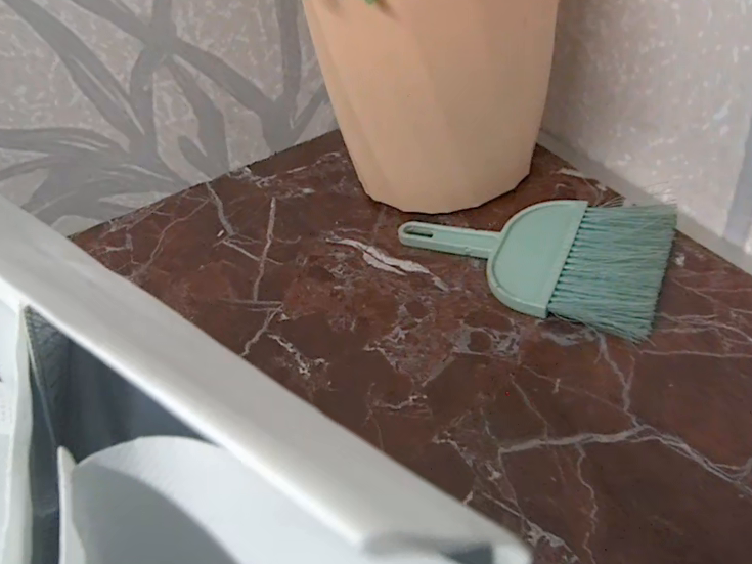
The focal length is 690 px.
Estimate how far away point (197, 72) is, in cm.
71.5
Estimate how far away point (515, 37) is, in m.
0.476
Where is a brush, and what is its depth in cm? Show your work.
Position in the image: (573, 257)
Edges: (452, 226), (664, 275)
Span in pixels = √((664 − 452)² + (275 − 226)²) = 218 px
True span ≈ 15.4 cm
Depth = focal length × true span / span in pixels = 690 × 15.4 / 218 = 48.7 cm
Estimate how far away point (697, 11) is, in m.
0.472
